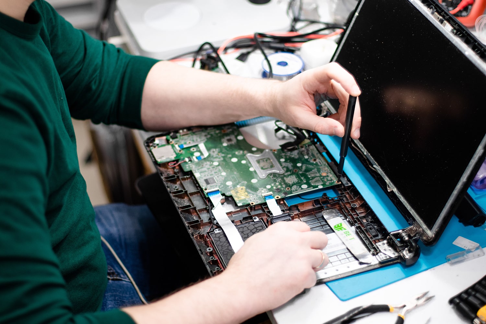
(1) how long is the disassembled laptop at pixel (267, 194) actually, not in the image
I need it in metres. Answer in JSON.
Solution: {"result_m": 0.371}
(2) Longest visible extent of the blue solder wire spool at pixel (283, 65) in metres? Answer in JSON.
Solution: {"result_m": 0.064}
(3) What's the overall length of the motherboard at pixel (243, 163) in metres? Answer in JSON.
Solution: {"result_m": 0.253}
